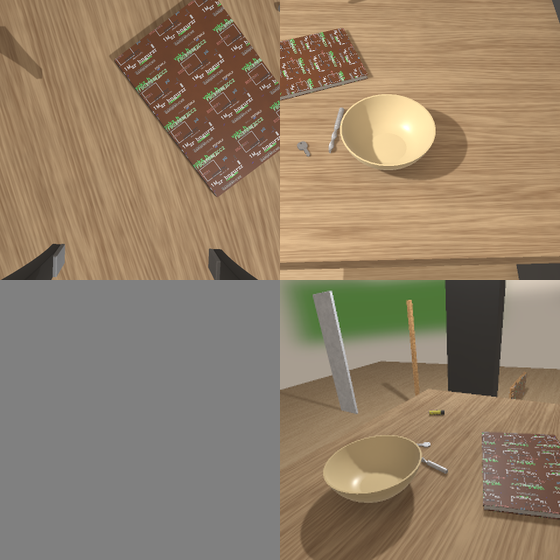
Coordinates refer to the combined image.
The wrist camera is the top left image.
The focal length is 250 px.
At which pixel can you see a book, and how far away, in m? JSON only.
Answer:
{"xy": [212, 93], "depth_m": 0.357}

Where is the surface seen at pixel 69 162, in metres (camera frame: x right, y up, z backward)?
(-0.105, -0.034, -0.367)

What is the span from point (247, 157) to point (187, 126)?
0.10 meters

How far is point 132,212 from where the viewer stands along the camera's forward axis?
370 mm

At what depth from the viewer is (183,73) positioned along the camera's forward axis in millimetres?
355

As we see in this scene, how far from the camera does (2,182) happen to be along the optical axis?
365 mm

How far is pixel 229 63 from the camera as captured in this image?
1.169ft

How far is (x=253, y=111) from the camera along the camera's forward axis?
359mm

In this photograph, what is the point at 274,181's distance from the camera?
1.227ft

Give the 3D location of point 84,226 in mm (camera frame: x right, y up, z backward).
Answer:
(-83, -130, -369)

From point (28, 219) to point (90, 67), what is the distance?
24.4 cm

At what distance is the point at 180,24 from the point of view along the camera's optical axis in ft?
1.16

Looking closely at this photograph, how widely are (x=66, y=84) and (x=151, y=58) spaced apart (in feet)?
0.43

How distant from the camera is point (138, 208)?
14.58 inches

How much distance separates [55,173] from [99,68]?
0.552 ft
